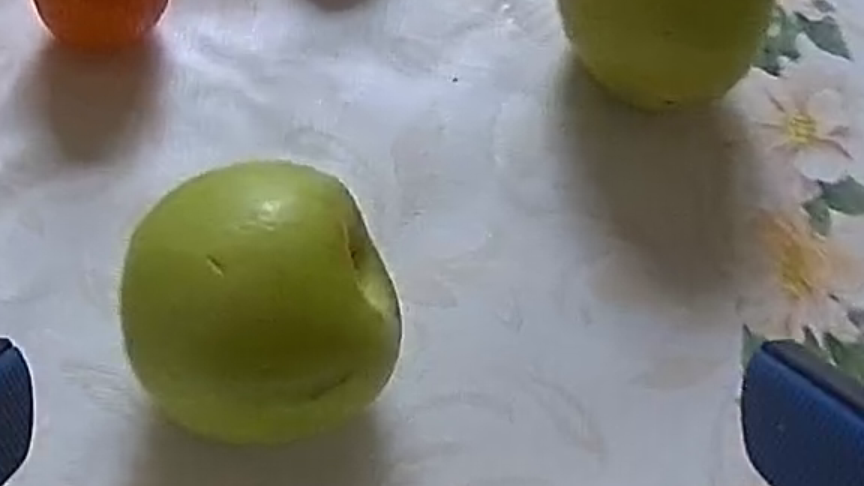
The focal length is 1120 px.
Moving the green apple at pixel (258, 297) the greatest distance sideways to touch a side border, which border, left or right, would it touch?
right

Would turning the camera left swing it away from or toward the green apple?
toward

